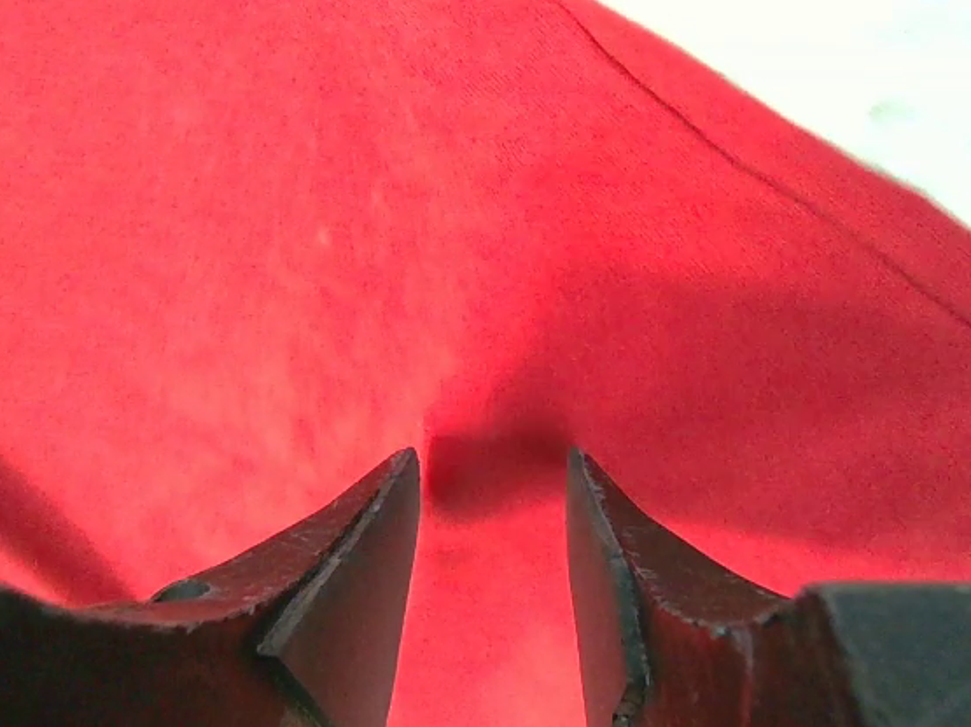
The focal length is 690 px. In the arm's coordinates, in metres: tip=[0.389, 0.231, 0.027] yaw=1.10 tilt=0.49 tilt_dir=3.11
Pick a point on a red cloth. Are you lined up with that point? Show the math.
Red cloth: at (287, 222)
Spot straight below the gripper: (499, 445)
Offset right in the picture ≈ -0.045 m
Offset up in the picture ≈ 0.049 m
Picture right, in the arm's axes = (cos(yaw), sin(yaw)) = (cos(1.10), sin(1.10)) = (0.454, 0.891)
Picture up, in the arm's axes = (-sin(yaw), cos(yaw)) = (-0.891, 0.454)
Move = offset right × picture right + offset up × picture up = -0.045 × (0.454, 0.891) + 0.049 × (-0.891, 0.454) = (-0.064, -0.018) m
Target = tip + move = (0.389, 0.231) + (-0.064, -0.018) = (0.325, 0.213) m
Length of the move = √((-0.064)² + (-0.018)²) = 0.066 m
Lined up (within 0.02 m)? 0.066 ≥ 0.02, so no
